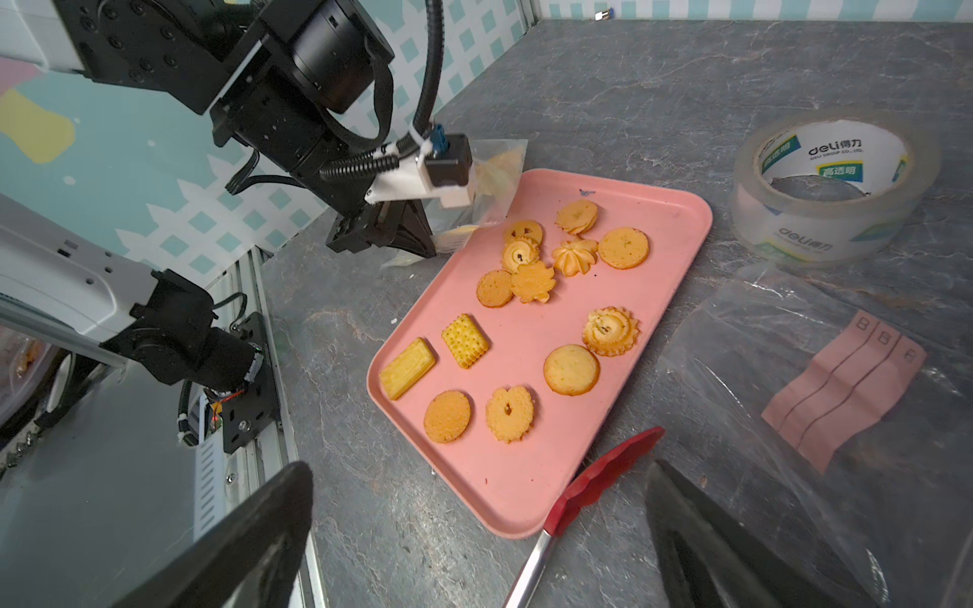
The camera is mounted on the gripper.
How much space is there between your fingertips and the cracker at (413,362), in inches? Number only.
9.8
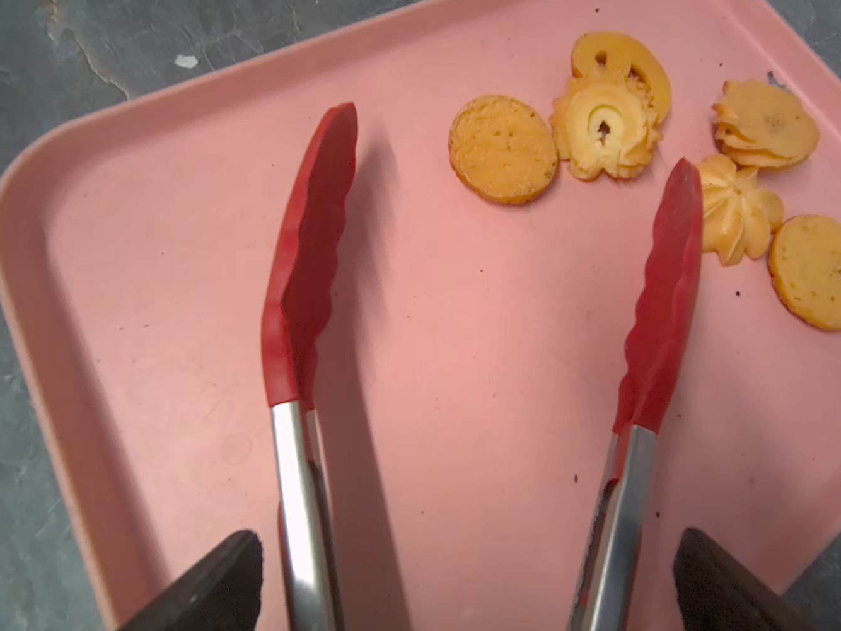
How much space is there between your fingertips and the pink tray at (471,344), in inches? Number only.
2.4
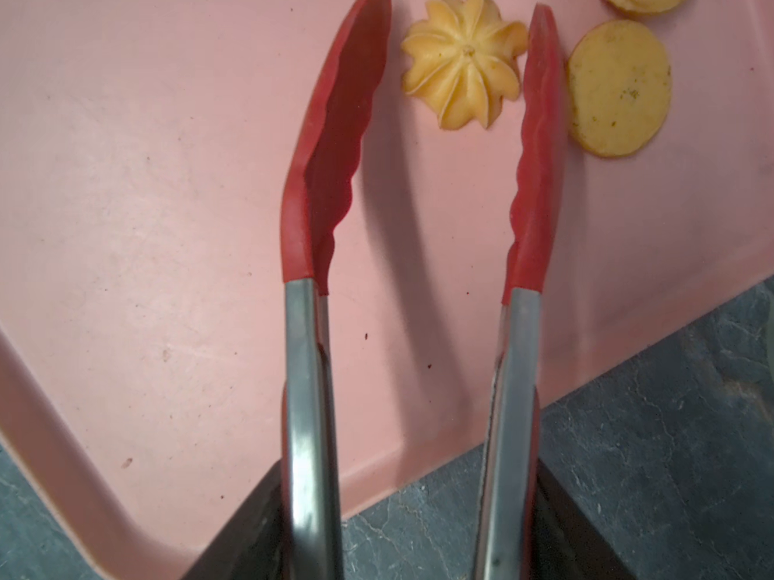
How much space is there between your fingertips and the pink tray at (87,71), in inches? Number only.
6.0
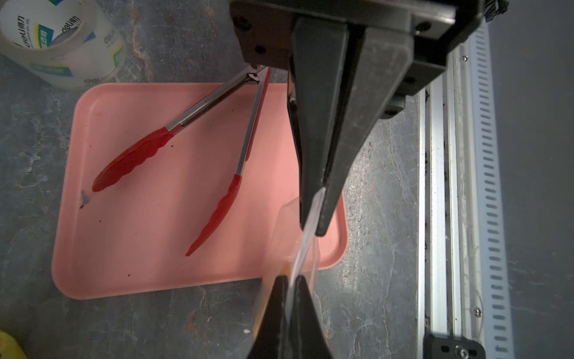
How much space is there between your fingertips and the pink tray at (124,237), in inches? Number only.
8.5
